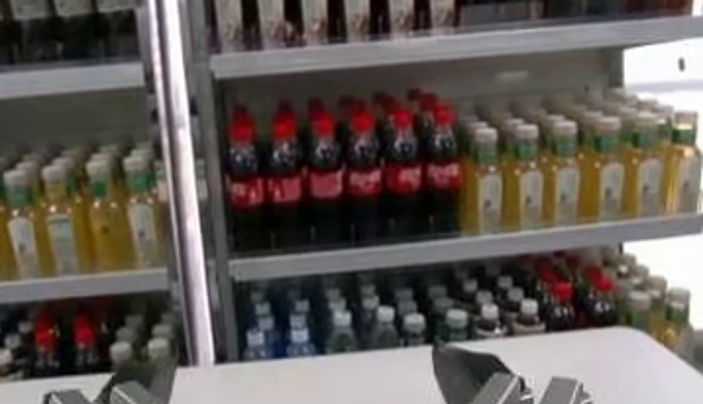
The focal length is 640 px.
Question: Depth to the point at x=513, y=16, please. Give it in centimeters. Just the number.
Answer: 118.1

Question: Please tell me the depth of the point at x=305, y=206 as seen from the camera. Give it in centimeters. Just the number.
Answer: 118.0

Question: depth of the point at x=44, y=171
Give it in centimeters. Just the number.
Answer: 109.5

Question: distance camera the point at x=692, y=246
Give it in centimeters. Just the number.
Answer: 172.9

Question: How far away does the point at x=205, y=291 sit from the point where this was shot? Give it in centimeters. Just the number.
Answer: 103.9

Question: What depth would a depth sensor at the camera report for the point at x=537, y=320? Give it in centimeters. Just the number.
Answer: 123.3

Question: From this vantage point, how far off is the point at x=501, y=285? Give it in centimeters. Just the number.
Answer: 136.0

Question: Could you work out the distance between the point at x=513, y=16 and the point at x=44, y=171? Give it in centimeters. Just the number.
Answer: 87.9

